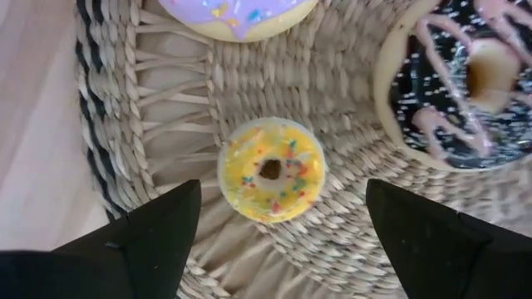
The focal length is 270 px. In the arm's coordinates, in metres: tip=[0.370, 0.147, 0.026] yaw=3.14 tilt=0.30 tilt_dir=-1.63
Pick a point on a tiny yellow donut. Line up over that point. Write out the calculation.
Tiny yellow donut: at (272, 169)
Spot straight below the gripper: (288, 189)
Error right in the image ≈ -0.007 m
Error up in the image ≈ 0.008 m
Image right, in the arm's axes = (cos(yaw), sin(yaw)) = (cos(3.14), sin(3.14)) = (-1.000, 0.002)
Image up, in the arm's axes = (-sin(yaw), cos(yaw)) = (-0.002, -1.000)
Move = error right * image right + error up * image up = -0.007 * (-1.000, 0.002) + 0.008 * (-0.002, -1.000) = (0.007, -0.008) m
New position = tip + move = (0.370, 0.147) + (0.007, -0.008) = (0.377, 0.139) m
Distance to move = sqrt(0.007^2 + (-0.008)^2) = 0.011 m
Lined up before the move (within 0.02 m)? 0.011 < 0.02, so yes
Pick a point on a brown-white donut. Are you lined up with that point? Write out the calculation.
Brown-white donut: at (454, 83)
Spot straight below the gripper: (288, 189)
Error right in the image ≈ 0.065 m
Error up in the image ≈ 0.044 m
Image right, in the arm's axes = (cos(yaw), sin(yaw)) = (cos(3.14), sin(3.14)) = (-1.000, 0.002)
Image up, in the arm's axes = (-sin(yaw), cos(yaw)) = (-0.002, -1.000)
Move = error right * image right + error up * image up = 0.065 * (-1.000, 0.002) + 0.044 * (-0.002, -1.000) = (-0.065, -0.044) m
New position = tip + move = (0.370, 0.147) + (-0.065, -0.044) = (0.305, 0.103) m
Distance to move = sqrt((-0.065)^2 + (-0.044)^2) = 0.078 m
Lined up (within 0.02 m)? 0.078 >= 0.02, so no
